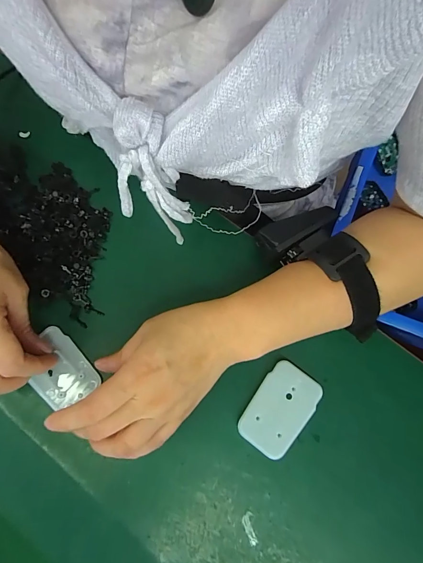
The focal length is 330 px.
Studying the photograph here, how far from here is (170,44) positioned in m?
0.154

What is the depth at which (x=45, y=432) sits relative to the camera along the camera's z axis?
0.265 meters

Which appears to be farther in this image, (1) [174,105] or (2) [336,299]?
(2) [336,299]

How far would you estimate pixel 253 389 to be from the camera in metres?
0.271

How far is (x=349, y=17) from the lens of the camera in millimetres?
119

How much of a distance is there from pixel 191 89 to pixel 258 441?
0.243 m

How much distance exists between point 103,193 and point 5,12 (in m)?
0.164

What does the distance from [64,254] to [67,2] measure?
0.185m

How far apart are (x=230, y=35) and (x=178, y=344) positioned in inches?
6.96

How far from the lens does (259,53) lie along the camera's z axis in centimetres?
13.6

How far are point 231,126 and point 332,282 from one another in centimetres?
12.9

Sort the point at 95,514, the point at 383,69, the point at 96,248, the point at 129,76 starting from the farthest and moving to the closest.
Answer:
the point at 96,248 > the point at 95,514 > the point at 129,76 > the point at 383,69

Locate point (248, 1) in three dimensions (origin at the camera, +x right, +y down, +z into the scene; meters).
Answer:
(0.015, -0.116, 0.136)

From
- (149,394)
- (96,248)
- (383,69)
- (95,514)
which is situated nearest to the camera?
(383,69)

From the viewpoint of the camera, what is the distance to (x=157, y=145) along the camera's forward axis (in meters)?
0.181

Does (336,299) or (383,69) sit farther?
(336,299)

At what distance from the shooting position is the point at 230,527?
0.245 meters

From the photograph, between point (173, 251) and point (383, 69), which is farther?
point (173, 251)

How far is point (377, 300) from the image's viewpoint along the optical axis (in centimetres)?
23.7

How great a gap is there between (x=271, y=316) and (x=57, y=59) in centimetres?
19.3

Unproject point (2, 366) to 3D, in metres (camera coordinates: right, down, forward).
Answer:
(-0.142, 0.058, 0.224)

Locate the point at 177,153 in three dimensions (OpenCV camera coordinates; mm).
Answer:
(-18, -69, 177)

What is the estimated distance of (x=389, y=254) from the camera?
233 millimetres
